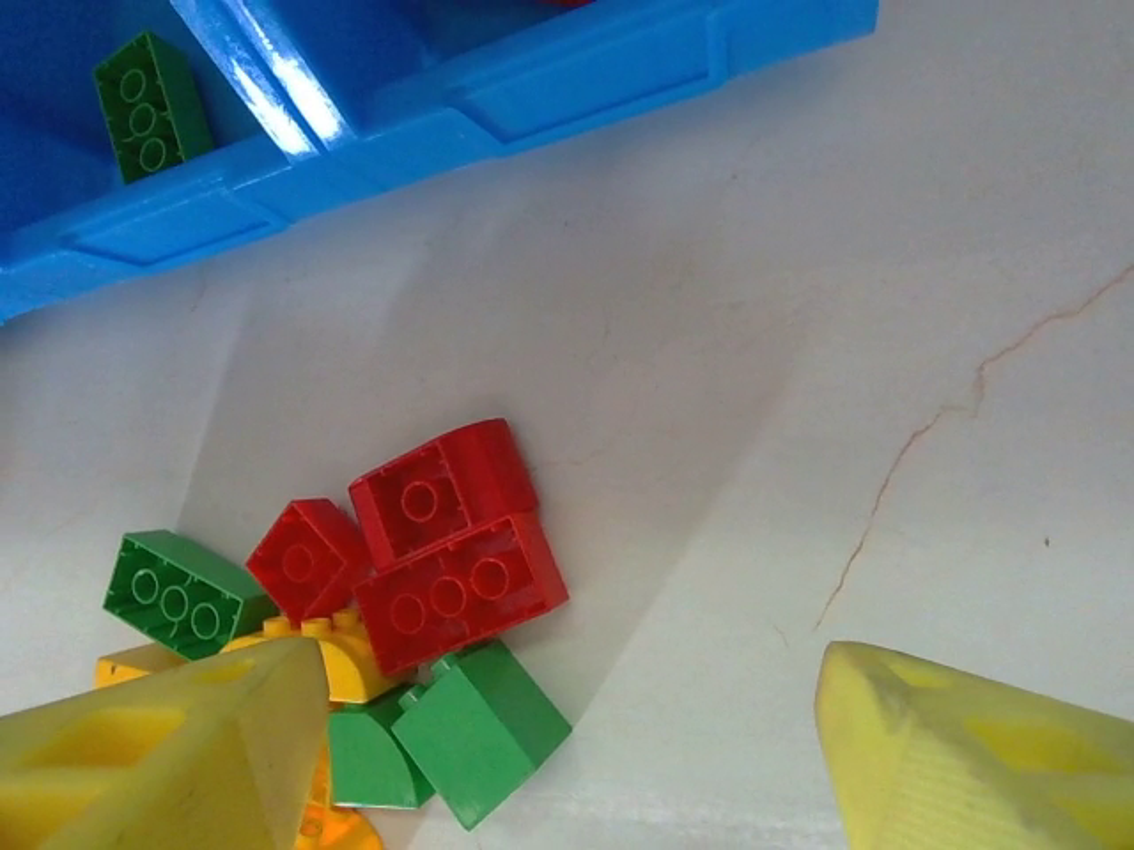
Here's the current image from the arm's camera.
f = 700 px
Q: If a person looks straight into the lens, is the red lego near (489, 579) on their left side relative to the green lego brick near (186, 597)? Answer in JSON.
A: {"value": "yes"}
Q: If the red lego near (489, 579) drifted to the right in the image, would it gain clearance from the green lego brick near (186, 597)? Answer in JSON.
A: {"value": "yes"}
Q: Swinging the camera to the left, is the translucent blue three-compartment plastic tray near (341, 101) lost from view earlier or later than the middle of the current shot? Answer in JSON.
A: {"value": "later"}
